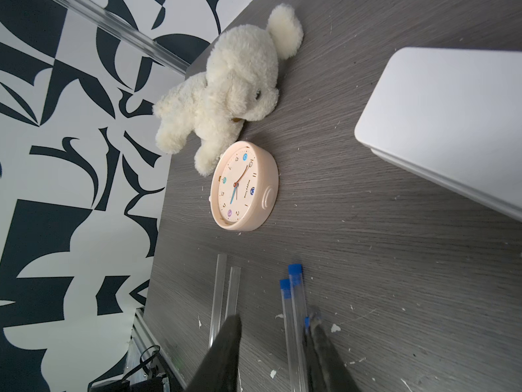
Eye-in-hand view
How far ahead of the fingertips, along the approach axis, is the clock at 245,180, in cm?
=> Around 22cm to go.
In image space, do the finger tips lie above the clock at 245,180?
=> Nope.
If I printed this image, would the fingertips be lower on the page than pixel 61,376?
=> Nope.
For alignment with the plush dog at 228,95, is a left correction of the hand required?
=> Yep.
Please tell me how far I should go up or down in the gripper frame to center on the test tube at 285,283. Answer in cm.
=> Move the gripper 10cm down.
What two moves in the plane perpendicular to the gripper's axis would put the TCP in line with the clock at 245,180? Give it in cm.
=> You'd move 5cm to the left and 3cm down.
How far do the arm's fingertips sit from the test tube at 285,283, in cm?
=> My estimate: 16cm.
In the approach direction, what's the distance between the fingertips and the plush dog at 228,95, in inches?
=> About 9in, forward only.
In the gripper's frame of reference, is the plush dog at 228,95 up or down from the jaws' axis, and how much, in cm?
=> Move the gripper 7cm up.
